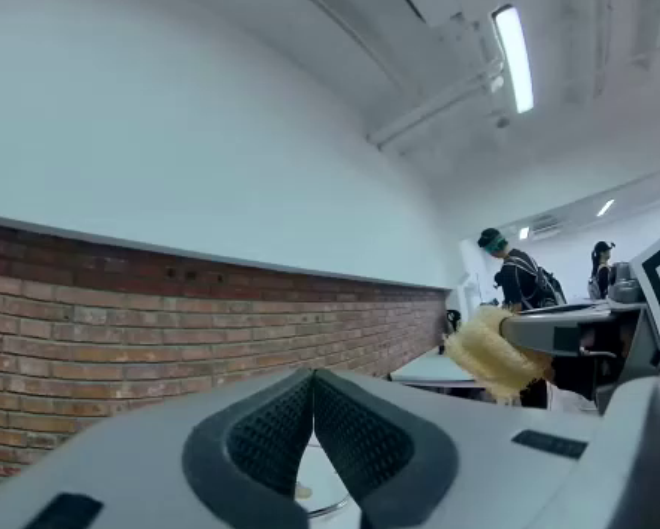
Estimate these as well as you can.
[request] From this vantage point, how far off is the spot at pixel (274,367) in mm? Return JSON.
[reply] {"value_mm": 927}
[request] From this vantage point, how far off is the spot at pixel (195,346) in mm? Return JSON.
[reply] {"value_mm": 707}
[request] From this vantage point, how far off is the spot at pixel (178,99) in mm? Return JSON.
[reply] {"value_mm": 680}
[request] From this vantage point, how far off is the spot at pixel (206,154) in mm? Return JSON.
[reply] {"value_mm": 750}
